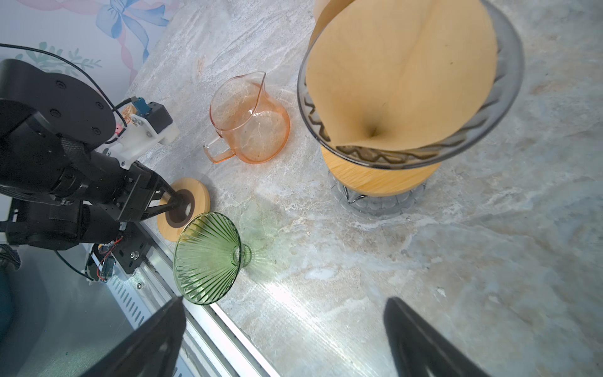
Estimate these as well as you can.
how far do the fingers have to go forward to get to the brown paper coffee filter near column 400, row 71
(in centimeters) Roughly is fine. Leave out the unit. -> 10
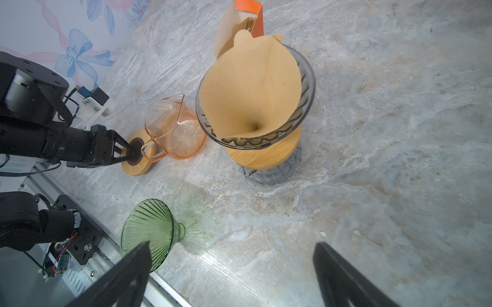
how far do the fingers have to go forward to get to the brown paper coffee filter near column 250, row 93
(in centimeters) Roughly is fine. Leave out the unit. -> 15
